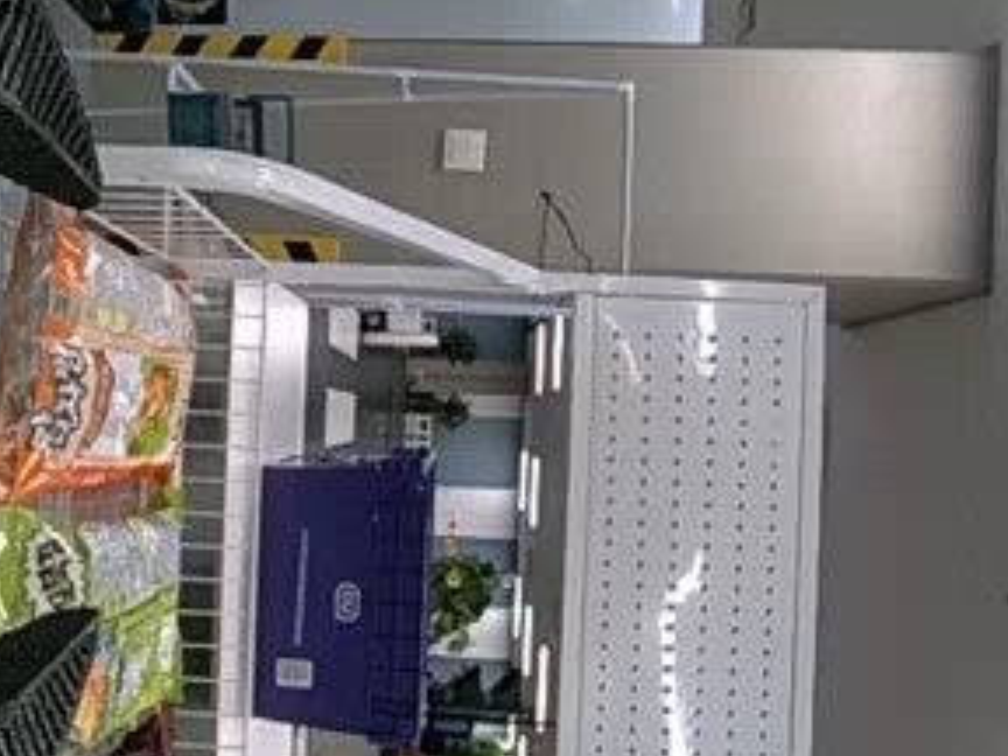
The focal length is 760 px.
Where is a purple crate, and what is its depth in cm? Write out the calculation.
Pixel: (348, 512)
Opposite edges: (339, 728), (348, 465)
Apparent size = √((348 - 339)² + (728 - 465)²) = 263 px
Physical size ≈ 50.2 cm
Distance from the camera = focal length · physical size / apparent size = 760 · 50.2 / 263 = 145.1 cm
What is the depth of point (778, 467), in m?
0.581
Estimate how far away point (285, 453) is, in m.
1.579
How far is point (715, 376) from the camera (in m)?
0.579
